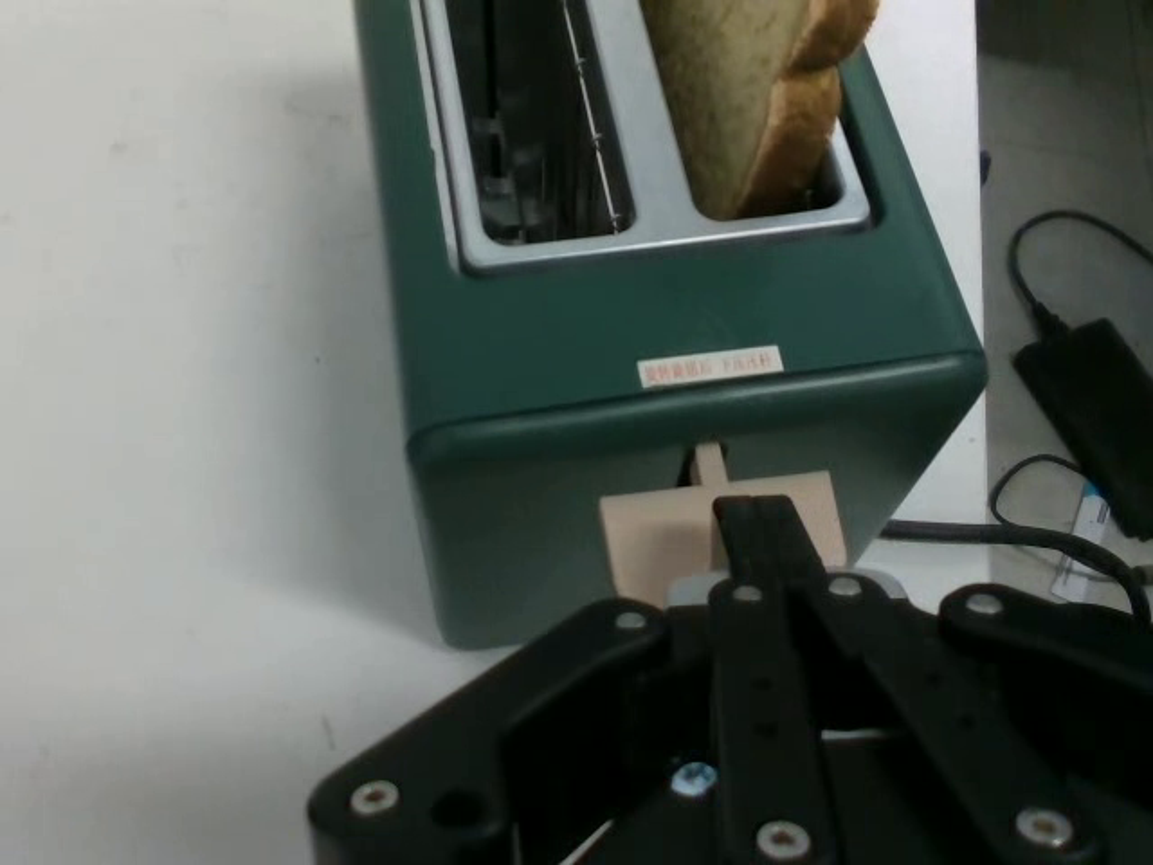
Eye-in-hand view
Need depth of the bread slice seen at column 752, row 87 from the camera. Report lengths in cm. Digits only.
25.9
